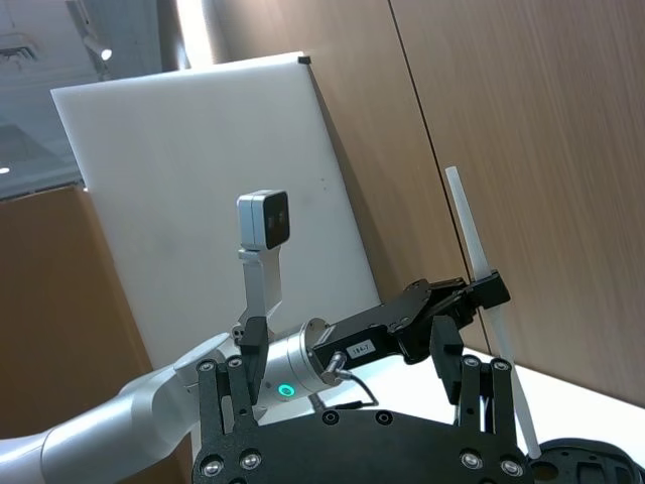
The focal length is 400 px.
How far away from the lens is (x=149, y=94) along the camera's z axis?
0.83 metres

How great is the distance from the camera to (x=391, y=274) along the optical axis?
36.34 inches

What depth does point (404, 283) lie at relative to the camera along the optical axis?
882 mm

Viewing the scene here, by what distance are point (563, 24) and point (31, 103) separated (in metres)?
3.65

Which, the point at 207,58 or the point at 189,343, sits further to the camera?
the point at 207,58

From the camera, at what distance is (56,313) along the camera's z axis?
76.1 centimetres

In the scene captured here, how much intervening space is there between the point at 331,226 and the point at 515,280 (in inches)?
19.50

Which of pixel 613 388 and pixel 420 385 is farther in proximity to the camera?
pixel 420 385

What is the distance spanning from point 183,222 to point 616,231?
2.497ft

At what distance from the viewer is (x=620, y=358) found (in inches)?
18.16

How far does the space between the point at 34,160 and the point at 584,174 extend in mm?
3593

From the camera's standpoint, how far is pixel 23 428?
748 millimetres

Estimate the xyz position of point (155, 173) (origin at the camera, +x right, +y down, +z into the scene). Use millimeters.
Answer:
(-360, -146, 841)

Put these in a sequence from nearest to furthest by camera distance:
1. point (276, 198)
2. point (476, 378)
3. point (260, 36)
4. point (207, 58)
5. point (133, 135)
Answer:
1. point (476, 378)
2. point (276, 198)
3. point (133, 135)
4. point (260, 36)
5. point (207, 58)

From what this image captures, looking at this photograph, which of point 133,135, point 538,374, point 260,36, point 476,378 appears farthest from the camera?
point 260,36

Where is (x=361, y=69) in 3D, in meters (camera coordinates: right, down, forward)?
(0.071, -0.335, 0.763)

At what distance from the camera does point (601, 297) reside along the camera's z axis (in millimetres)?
458

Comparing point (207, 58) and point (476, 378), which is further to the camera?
point (207, 58)

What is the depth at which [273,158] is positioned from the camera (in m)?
0.93

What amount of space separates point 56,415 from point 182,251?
15.64 inches

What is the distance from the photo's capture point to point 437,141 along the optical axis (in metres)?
0.63

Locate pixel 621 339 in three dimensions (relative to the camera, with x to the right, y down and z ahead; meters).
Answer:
(0.342, 0.112, 0.452)

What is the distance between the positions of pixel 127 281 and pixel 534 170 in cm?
77.1
